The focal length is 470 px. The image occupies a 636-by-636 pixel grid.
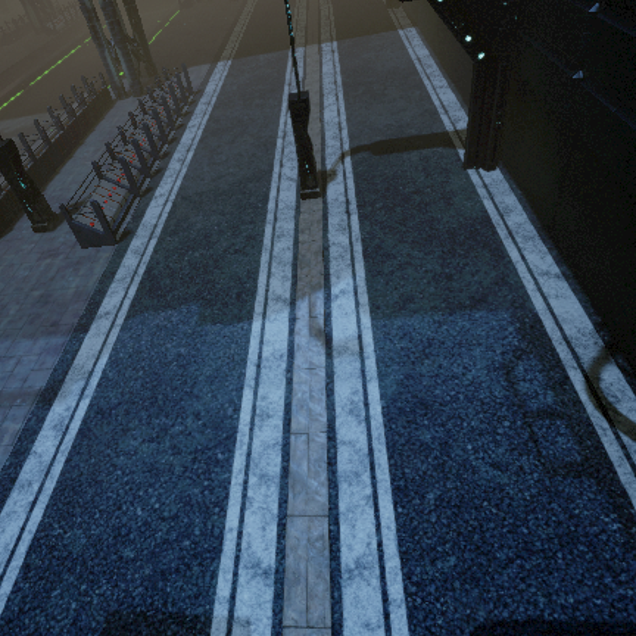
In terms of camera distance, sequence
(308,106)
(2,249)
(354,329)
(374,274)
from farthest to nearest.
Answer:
(2,249), (308,106), (374,274), (354,329)

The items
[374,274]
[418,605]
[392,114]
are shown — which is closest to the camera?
[418,605]

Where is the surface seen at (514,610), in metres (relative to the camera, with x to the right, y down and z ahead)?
(2.10, 3.16, 5.38)

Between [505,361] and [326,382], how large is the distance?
2855 mm

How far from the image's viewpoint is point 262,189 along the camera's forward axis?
504 inches

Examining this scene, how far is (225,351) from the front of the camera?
8.59 meters

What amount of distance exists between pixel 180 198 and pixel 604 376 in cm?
1078

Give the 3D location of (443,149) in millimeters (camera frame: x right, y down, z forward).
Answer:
(3349, -4589, 13091)

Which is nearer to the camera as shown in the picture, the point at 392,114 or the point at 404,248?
the point at 404,248

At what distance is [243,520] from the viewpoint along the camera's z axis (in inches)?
249

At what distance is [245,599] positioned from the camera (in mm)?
5637

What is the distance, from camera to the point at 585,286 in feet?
28.2

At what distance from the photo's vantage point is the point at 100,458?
7.21 m

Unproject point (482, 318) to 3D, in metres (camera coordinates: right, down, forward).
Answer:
(2.80, 0.00, 8.49)

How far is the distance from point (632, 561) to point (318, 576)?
3.50 meters

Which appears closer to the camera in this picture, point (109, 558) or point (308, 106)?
point (109, 558)

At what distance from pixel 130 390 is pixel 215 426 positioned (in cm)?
189

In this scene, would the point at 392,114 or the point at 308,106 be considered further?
the point at 392,114

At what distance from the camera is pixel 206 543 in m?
6.14

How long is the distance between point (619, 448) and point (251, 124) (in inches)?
563

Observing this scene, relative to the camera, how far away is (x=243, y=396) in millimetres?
7801

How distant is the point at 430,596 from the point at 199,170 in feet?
41.3

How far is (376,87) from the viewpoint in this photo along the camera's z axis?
56.1 feet
